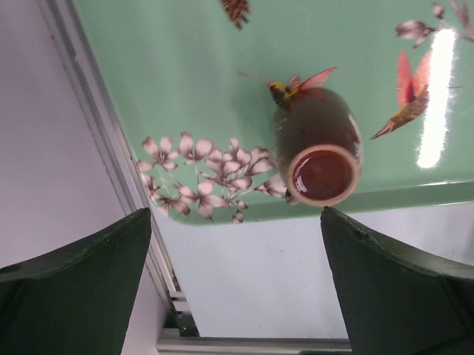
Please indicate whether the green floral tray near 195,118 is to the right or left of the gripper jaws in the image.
left
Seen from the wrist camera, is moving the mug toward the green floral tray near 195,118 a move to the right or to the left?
left
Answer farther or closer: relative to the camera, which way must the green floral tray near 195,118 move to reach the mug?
closer
